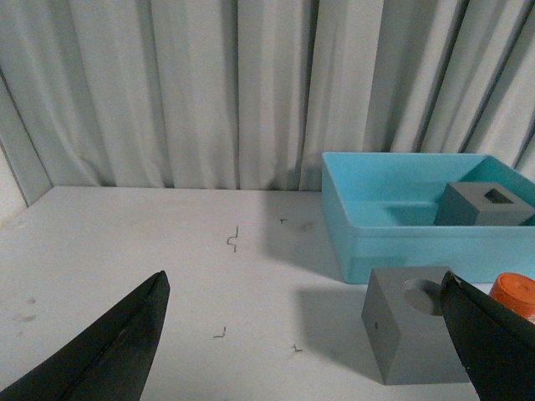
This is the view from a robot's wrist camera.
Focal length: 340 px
Vertical misalignment, gripper frame, to the orange cylinder: how much and which way? Tell me briefly.
Just 0.179 meters down.
The orange cylinder: still ahead of the fingertips after they advance 0.4 meters in the direction they face? Return a boolean.
False
How far left or right should I steer the arm to line up with the orange cylinder? Reply in plain English.
0.250 meters to the right to line up with the orange cylinder.
